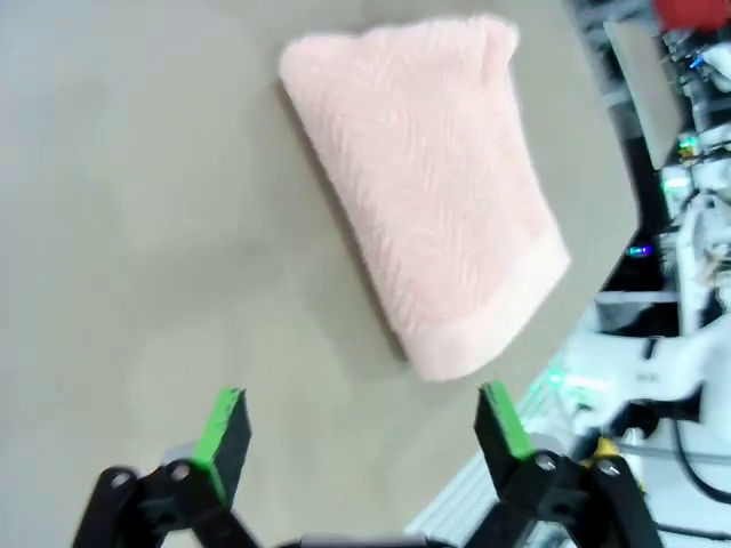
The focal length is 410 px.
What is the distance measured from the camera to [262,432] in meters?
0.25

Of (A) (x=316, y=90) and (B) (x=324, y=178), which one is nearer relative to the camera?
(A) (x=316, y=90)

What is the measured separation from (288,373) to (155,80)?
0.21m

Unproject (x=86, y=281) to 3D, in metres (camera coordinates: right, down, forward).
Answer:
(-0.153, 0.001, 0.193)

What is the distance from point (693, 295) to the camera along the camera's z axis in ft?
4.62

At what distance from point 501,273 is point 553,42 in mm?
497

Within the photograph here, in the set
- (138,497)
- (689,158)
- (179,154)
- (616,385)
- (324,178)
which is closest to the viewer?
(138,497)

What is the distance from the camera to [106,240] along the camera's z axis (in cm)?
20.1

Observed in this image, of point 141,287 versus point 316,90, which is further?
point 316,90

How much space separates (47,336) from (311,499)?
0.20 meters

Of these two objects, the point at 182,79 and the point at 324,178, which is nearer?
the point at 182,79

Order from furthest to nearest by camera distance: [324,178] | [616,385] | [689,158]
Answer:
1. [689,158]
2. [616,385]
3. [324,178]

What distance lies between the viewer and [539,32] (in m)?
0.52

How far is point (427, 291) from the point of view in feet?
0.85

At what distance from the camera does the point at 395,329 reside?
286mm

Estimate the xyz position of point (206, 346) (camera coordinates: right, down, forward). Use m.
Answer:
(-0.094, 0.039, 0.231)

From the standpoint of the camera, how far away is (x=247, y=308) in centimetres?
24.9

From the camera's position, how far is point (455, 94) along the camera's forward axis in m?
0.28

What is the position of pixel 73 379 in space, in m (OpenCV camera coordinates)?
(-0.159, 0.054, 0.183)

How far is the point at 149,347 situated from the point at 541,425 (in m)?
0.70

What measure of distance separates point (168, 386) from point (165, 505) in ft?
0.47

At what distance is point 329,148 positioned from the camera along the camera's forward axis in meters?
0.25

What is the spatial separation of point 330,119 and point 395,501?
0.29 m
